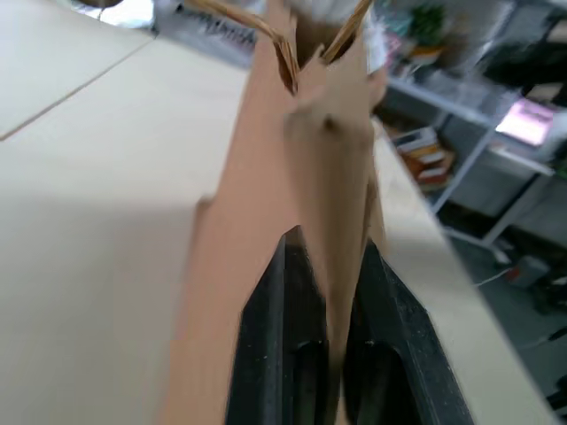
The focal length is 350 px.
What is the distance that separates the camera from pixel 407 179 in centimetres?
47.4

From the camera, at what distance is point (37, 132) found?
264 millimetres

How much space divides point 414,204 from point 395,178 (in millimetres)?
57

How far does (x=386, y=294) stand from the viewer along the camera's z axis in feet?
0.214

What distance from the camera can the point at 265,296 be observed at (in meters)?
0.066

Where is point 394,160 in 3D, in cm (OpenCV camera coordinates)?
(16.2, -7.7, 51.4)

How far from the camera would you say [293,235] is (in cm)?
7.7

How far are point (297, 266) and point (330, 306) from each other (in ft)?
0.034

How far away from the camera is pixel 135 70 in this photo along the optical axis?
1.385 ft

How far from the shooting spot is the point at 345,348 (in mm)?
62

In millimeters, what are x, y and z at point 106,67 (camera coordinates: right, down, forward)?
(-203, -167, 399)

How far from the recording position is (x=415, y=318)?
6.3 cm

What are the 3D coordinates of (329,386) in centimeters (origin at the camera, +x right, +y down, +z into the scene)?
(0.8, 3.1, 6.1)

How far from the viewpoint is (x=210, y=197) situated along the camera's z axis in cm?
27.0
